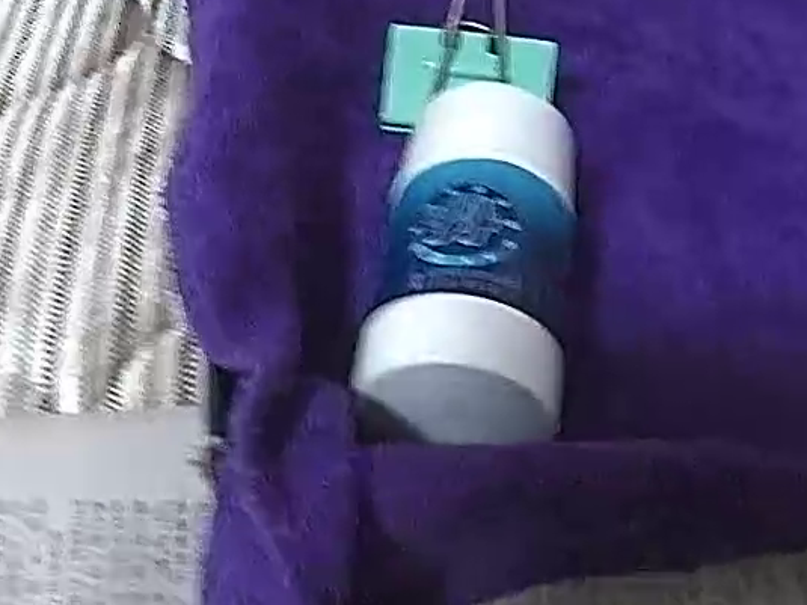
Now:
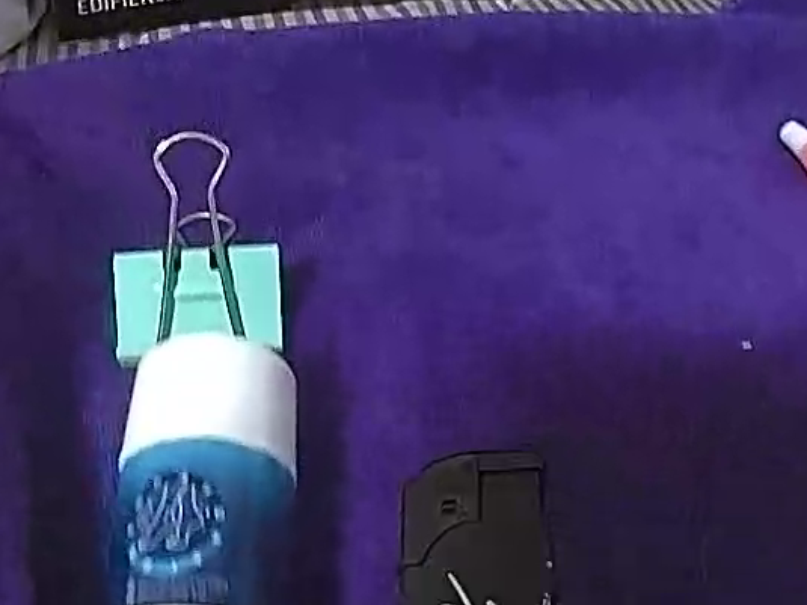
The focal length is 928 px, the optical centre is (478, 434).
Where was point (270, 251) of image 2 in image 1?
[548, 47]
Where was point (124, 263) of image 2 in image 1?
[402, 34]
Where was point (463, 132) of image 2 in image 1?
[712, 1]
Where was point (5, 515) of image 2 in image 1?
[279, 211]
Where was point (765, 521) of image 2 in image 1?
out of view
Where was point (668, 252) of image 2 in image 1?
out of view
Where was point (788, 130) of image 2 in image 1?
out of view
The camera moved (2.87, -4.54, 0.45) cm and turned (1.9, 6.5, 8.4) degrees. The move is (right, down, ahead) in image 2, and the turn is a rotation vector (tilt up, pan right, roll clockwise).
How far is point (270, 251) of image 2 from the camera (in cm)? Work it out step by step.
Same point in image 1: (548, 47)
Lens distortion: too large to triangulate
Depth by eye: about 21.7 cm
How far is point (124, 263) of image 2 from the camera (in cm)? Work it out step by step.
Same point in image 1: (402, 34)
Lens distortion: too large to triangulate
Depth by eye: about 20.9 cm
